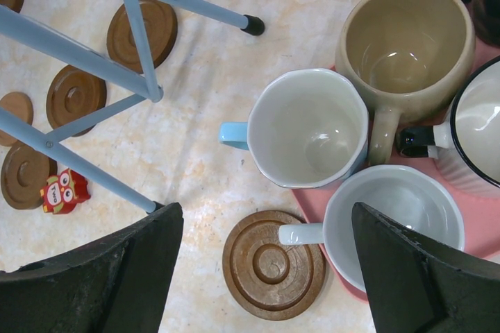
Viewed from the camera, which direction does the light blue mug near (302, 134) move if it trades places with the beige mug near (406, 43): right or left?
Right

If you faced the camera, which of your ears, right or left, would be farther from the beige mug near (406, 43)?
Right

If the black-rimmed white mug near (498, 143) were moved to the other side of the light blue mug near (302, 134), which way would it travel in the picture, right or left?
Left

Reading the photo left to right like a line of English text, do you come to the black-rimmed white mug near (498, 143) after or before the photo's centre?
After

